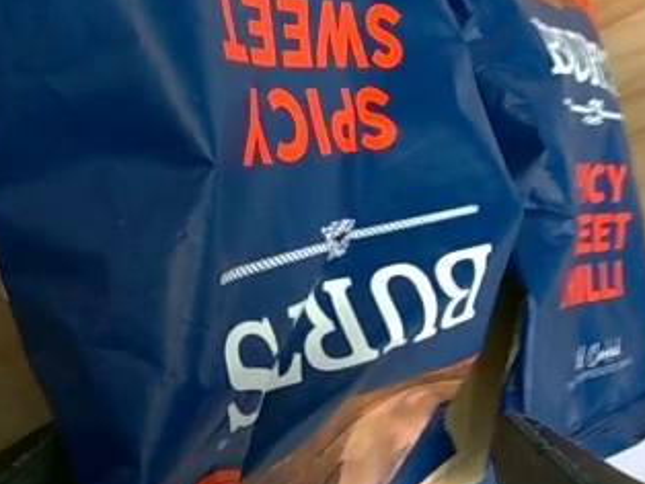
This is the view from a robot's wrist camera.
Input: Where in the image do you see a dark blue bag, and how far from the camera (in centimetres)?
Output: (268, 195), 14.0 centimeters
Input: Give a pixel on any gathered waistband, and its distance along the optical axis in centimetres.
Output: I can't tell, because I don't see any gathered waistband.
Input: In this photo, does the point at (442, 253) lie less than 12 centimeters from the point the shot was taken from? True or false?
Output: false
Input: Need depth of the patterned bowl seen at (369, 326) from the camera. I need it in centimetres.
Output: I don't see the patterned bowl anywhere in the frame.
